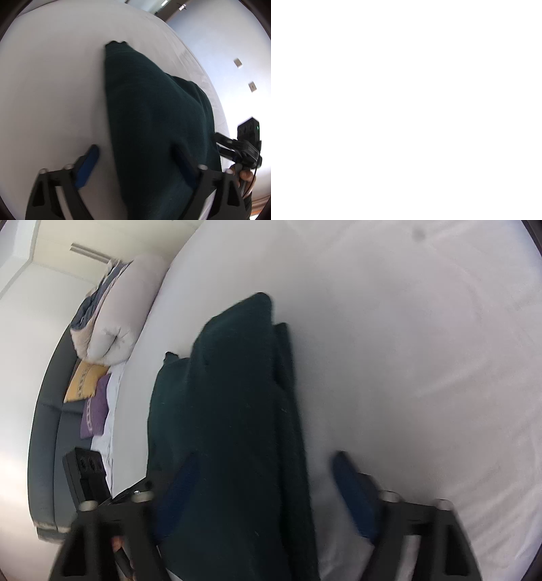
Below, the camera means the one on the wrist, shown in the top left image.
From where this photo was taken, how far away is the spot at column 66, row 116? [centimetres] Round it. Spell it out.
eleven centimetres
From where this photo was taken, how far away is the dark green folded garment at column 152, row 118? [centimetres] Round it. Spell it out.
ten centimetres
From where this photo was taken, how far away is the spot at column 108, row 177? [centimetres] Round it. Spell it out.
eleven centimetres
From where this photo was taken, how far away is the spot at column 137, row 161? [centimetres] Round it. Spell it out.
nine centimetres
